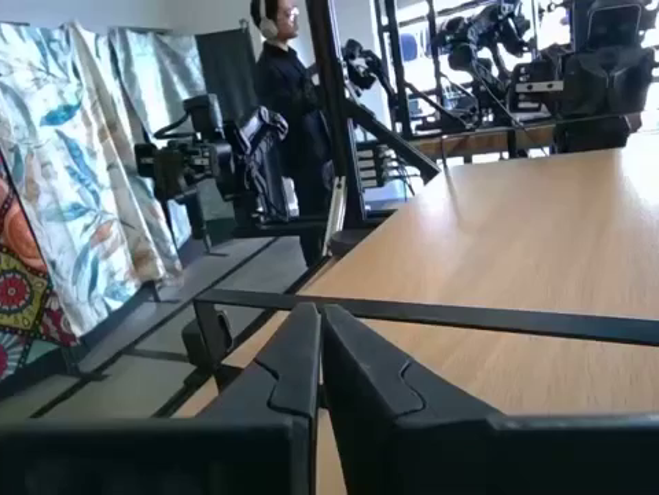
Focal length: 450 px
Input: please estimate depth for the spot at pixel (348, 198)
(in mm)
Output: 832 mm
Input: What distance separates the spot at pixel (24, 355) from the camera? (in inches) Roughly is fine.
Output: 75 in
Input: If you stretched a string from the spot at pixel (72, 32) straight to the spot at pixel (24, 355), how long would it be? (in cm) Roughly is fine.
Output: 167 cm
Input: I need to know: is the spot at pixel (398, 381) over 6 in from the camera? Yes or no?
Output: no
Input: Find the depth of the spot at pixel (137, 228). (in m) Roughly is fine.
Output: 2.57 m
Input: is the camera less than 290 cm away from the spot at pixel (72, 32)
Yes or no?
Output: yes
